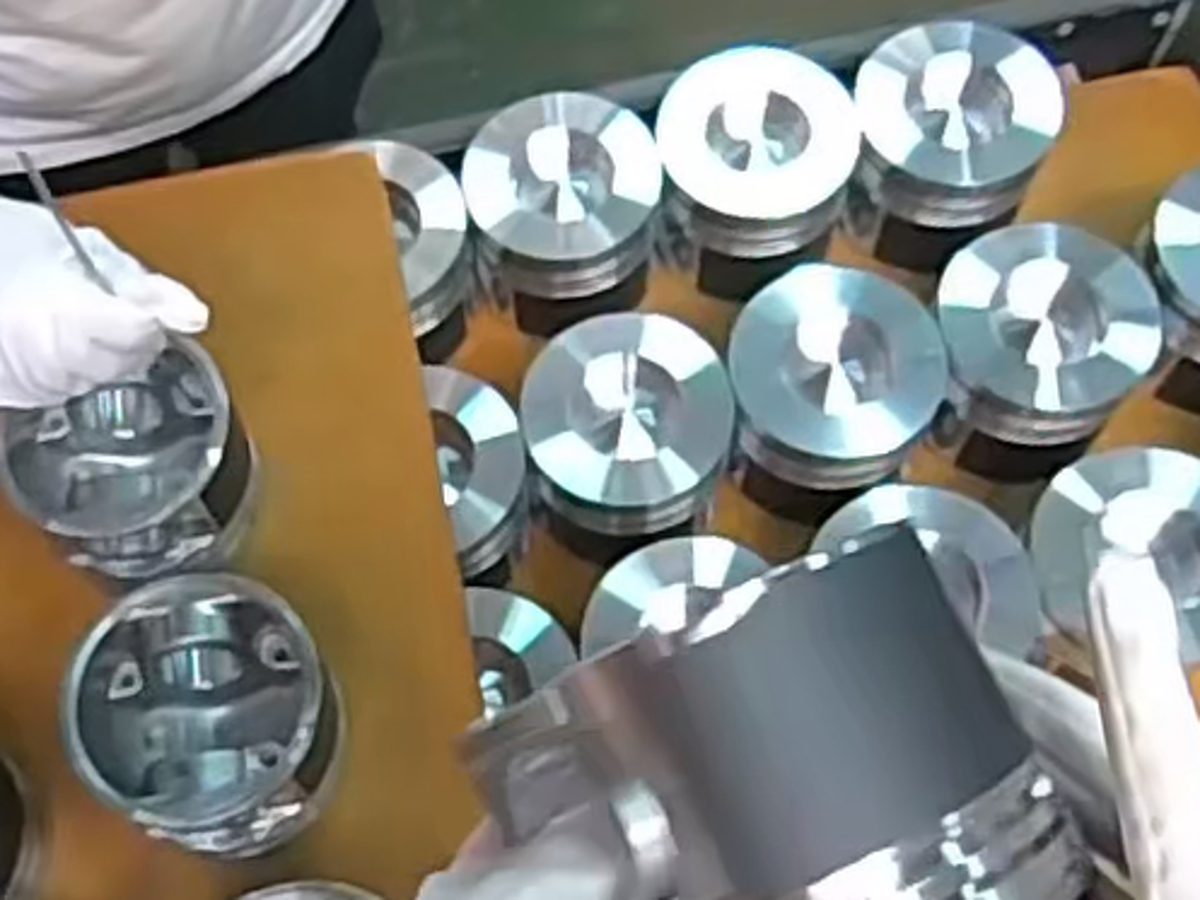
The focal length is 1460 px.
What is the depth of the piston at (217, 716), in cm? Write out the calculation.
Endpoints: (200, 572), (200, 853)
True span ≈ 13.0 cm
Apparent span = 853 − 572 = 281 px
Depth = focal length × true span ÷ apparent span = 1460 × 13.0 ÷ 281 = 67.5 cm
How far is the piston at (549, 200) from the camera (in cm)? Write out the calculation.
Endpoints: (549, 92), (549, 336)
True span ≈ 14.7 cm
Apparent span = 336 − 92 = 244 px
Depth = focal length × true span ÷ apparent span = 1460 × 14.7 ÷ 244 = 88.0 cm
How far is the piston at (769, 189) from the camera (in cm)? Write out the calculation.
Endpoints: (741, 46), (741, 301)
True span ≈ 15.3 cm
Apparent span = 301 − 46 = 255 px
Depth = focal length × true span ÷ apparent span = 1460 × 15.3 ÷ 255 = 87.6 cm
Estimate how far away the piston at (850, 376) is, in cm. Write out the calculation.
Endpoints: (812, 263), (812, 520)
True span ≈ 14.4 cm
Apparent span = 520 − 263 = 257 px
Depth = focal length × true span ÷ apparent span = 1460 × 14.4 ÷ 257 = 81.8 cm
